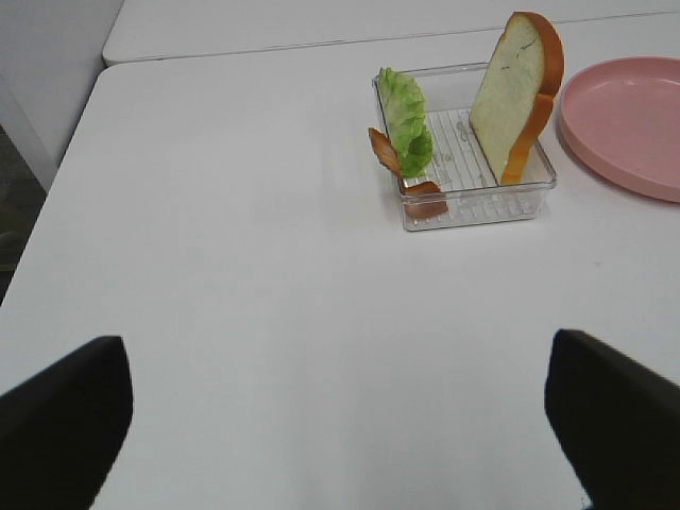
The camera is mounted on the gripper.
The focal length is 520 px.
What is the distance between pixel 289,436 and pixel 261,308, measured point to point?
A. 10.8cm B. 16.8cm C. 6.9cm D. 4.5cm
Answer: A
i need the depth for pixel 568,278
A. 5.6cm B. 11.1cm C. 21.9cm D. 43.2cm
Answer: D
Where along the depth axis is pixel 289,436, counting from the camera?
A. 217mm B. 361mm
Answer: B
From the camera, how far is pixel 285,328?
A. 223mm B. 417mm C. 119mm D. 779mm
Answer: B
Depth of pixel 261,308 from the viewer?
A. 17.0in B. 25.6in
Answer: A
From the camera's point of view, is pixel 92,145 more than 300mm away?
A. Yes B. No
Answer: A
